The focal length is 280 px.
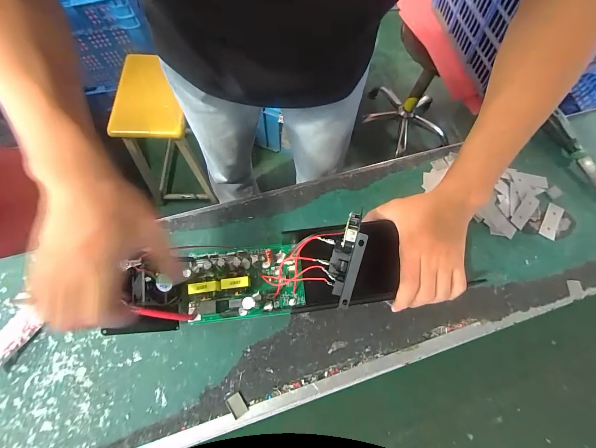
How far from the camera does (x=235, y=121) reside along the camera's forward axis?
0.582 metres

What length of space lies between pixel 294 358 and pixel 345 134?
1.444 ft

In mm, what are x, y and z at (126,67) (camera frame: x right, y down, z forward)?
(-543, -495, 879)

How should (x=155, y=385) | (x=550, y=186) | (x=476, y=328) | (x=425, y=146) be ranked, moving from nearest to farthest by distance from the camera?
(x=155, y=385), (x=476, y=328), (x=550, y=186), (x=425, y=146)

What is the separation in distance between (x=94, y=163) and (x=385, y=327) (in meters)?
0.374

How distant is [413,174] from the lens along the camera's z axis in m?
0.468

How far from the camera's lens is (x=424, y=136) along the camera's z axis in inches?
51.44

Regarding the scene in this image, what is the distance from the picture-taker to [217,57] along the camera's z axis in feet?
1.241

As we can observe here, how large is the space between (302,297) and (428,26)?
1128 millimetres

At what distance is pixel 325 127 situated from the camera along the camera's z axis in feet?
1.833

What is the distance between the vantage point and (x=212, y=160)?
2.413ft

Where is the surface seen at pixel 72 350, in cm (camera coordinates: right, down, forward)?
(-28.2, 15.8, 34.7)

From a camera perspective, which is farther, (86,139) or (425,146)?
(425,146)

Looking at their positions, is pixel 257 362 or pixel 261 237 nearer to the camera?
pixel 257 362

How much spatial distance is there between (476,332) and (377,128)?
1.154 meters

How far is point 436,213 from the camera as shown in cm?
32.6

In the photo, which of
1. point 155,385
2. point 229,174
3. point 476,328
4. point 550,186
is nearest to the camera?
point 155,385

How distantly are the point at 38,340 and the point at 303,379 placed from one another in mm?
338

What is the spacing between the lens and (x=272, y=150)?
1337 millimetres

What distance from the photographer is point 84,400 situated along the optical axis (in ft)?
1.075

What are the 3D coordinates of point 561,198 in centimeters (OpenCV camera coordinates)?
(43.8, -4.2, 46.2)

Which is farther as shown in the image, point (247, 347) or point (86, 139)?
point (247, 347)

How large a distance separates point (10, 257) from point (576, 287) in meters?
0.803
